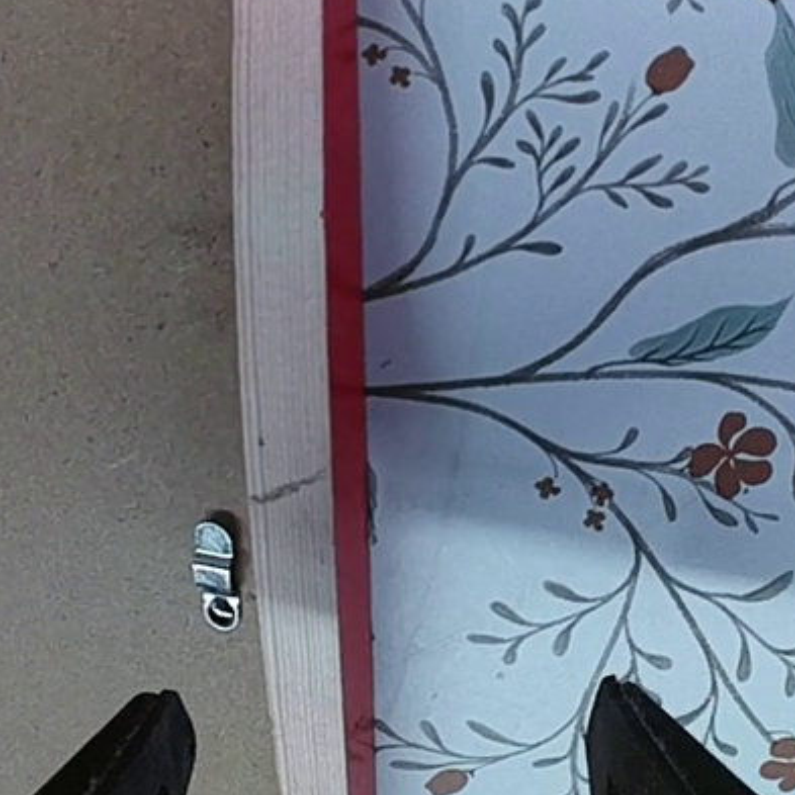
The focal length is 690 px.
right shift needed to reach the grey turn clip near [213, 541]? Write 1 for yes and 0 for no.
0
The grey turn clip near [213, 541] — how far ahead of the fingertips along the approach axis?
4.6 centimeters more.
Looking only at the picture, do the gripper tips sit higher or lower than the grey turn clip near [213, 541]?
The gripper tips are lower in the picture.
